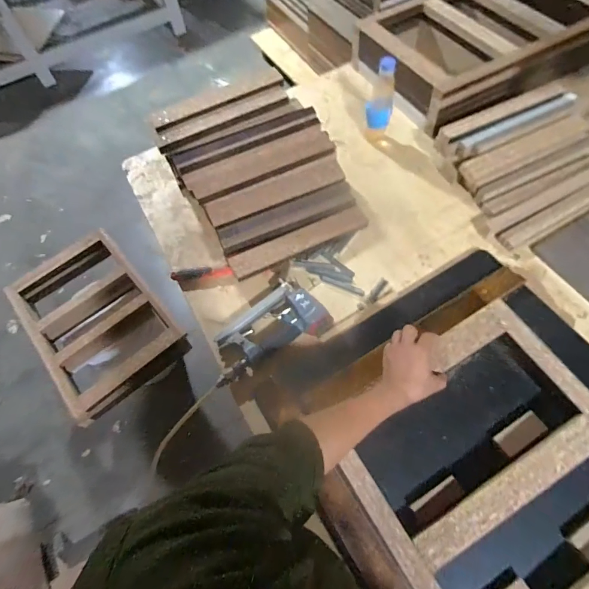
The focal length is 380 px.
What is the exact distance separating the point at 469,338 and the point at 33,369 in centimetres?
189.1

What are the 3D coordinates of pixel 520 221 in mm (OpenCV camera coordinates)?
(481, -155, 806)

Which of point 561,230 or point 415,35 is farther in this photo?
point 415,35

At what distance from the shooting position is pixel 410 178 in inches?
36.12

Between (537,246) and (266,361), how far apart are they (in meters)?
0.616

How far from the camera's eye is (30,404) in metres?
1.493

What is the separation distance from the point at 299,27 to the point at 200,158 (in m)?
1.916

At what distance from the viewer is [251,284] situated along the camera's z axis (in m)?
0.805

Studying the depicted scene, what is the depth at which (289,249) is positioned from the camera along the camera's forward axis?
79.7 cm

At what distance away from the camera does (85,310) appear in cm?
128.7

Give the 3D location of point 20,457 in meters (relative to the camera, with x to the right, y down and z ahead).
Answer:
(-1.047, 0.621, 1.448)

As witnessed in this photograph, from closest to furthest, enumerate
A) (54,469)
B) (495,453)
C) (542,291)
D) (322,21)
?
(495,453) → (542,291) → (54,469) → (322,21)

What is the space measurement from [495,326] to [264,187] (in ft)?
1.740

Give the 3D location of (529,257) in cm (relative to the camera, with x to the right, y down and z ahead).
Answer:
(48.8, -7.6, 78.6)

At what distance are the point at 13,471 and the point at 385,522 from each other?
4.977 feet

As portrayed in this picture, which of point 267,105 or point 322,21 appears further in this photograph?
point 322,21

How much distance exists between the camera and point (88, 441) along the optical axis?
1.486 meters

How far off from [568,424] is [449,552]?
262 millimetres

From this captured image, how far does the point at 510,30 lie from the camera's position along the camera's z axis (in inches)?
41.95

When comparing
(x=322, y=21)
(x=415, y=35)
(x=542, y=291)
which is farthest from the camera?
(x=322, y=21)

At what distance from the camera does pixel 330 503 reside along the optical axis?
1.850ft

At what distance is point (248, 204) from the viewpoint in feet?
2.720
